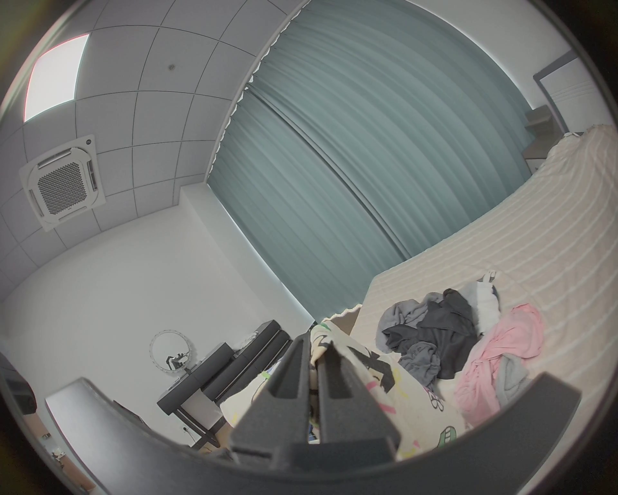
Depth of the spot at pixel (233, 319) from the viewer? As far as I can tell, the spot at pixel (233, 319) is 2.06 metres from the camera.
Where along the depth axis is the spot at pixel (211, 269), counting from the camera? The spot at pixel (211, 269) has a depth from the camera of 2.21 metres.
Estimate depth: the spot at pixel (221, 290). The depth of the spot at pixel (221, 290) is 2.15 metres.
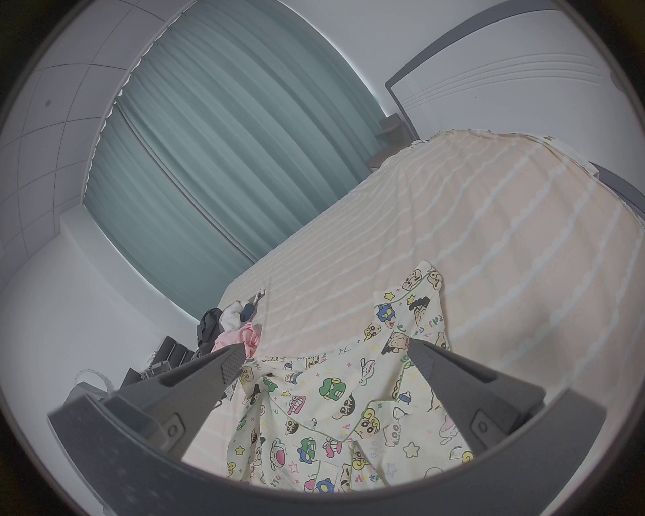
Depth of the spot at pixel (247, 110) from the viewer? As far as I can tell, the spot at pixel (247, 110) is 1.01 metres from the camera.
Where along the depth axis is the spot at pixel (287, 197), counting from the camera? The spot at pixel (287, 197) has a depth from the camera of 1.41 metres.
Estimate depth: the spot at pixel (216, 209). The depth of the spot at pixel (216, 209) is 1.41 metres.
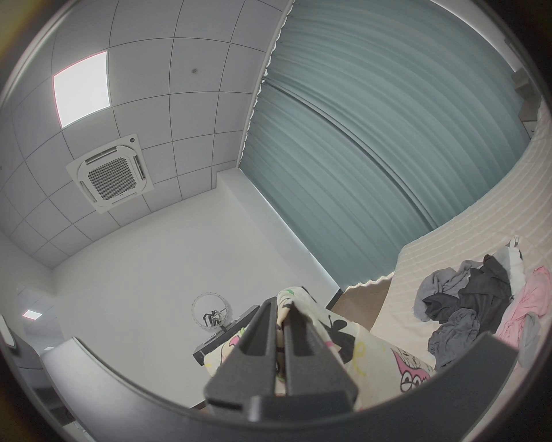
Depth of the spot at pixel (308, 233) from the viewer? As far as I can tell, the spot at pixel (308, 233) is 2.18 metres from the camera.
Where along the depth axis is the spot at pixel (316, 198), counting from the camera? The spot at pixel (316, 198) has a depth from the camera of 1.81 metres.
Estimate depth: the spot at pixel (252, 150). The depth of the spot at pixel (252, 150) is 2.31 metres.
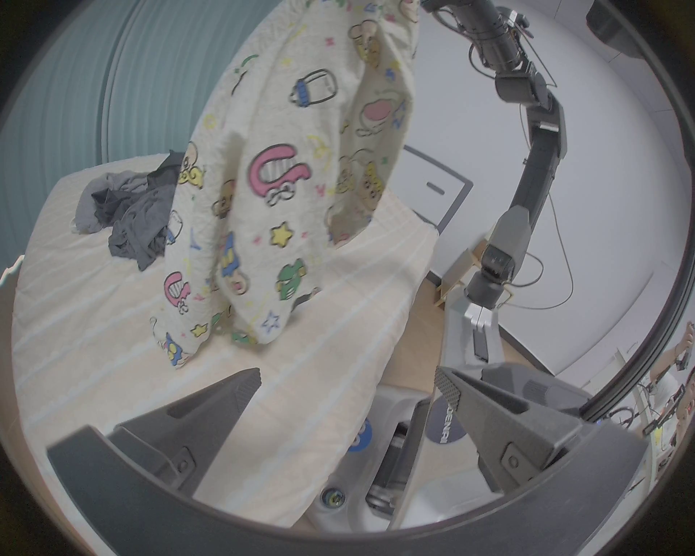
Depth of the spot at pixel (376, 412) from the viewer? As far as I can tell, the spot at pixel (376, 412) is 0.41 metres from the camera.
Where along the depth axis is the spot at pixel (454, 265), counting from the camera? The spot at pixel (454, 265) has a depth from the camera of 1.38 metres.
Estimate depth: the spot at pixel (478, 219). The depth of the spot at pixel (478, 219) is 1.18 metres.
